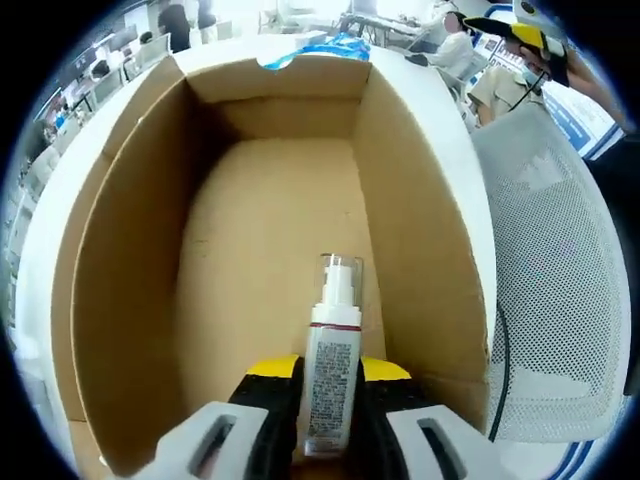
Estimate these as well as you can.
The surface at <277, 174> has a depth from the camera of 16.5 cm.
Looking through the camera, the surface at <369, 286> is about 14.7 cm away.
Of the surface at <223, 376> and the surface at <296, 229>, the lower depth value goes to the surface at <223, 376>.
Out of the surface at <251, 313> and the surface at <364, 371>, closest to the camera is the surface at <364, 371>.
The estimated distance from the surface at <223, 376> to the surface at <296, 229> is 11.7 cm.
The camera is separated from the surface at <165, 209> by 12.1 cm.
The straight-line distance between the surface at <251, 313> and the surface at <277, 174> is 11.4 cm.
